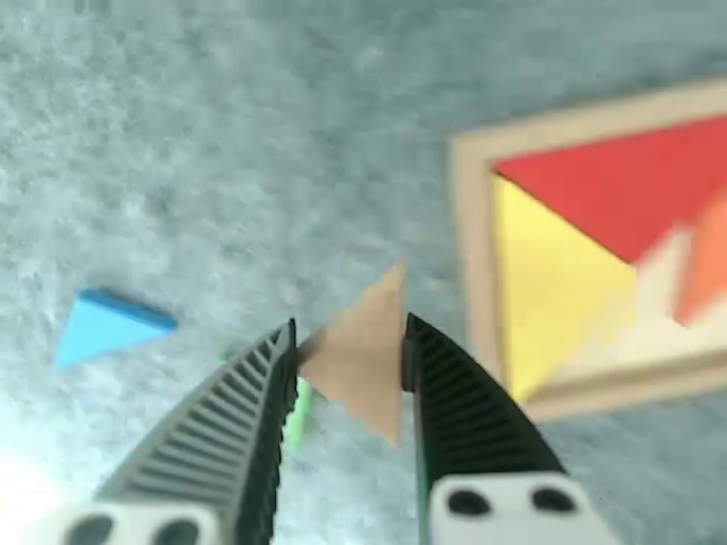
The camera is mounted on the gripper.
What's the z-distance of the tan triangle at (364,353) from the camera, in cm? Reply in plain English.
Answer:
The tan triangle at (364,353) has a depth from the camera of 11 centimetres.
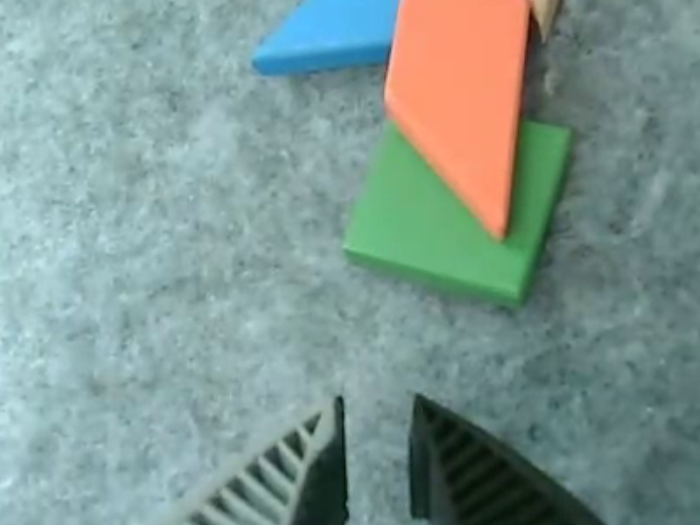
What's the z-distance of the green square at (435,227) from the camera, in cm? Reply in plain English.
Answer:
The green square at (435,227) has a depth from the camera of 14 centimetres.
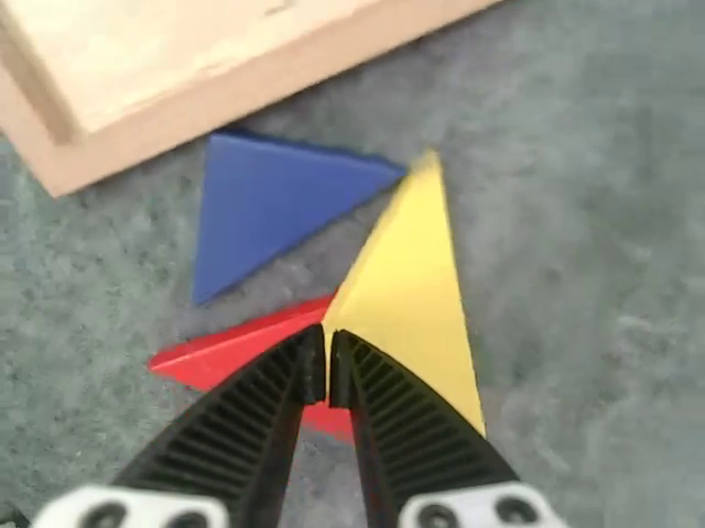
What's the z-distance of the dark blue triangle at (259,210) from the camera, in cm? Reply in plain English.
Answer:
The dark blue triangle at (259,210) has a depth from the camera of 13 centimetres.
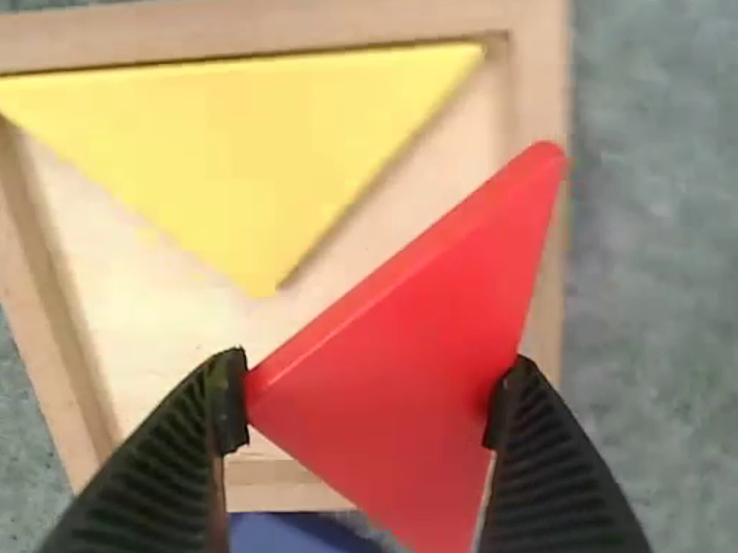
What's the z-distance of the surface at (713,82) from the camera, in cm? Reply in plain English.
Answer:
The surface at (713,82) has a depth from the camera of 14 centimetres.
